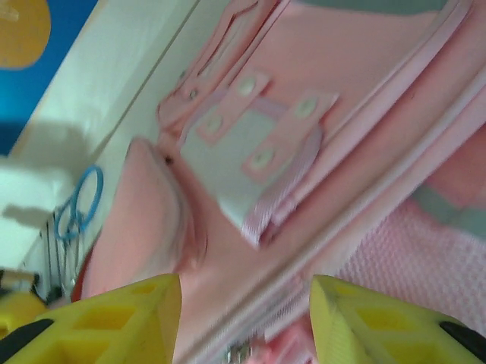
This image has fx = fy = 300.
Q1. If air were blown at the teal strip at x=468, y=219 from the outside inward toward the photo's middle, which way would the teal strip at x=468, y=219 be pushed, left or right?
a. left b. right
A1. a

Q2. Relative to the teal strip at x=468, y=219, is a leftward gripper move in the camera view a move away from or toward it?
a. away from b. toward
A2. a

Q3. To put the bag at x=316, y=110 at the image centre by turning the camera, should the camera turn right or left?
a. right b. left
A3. a

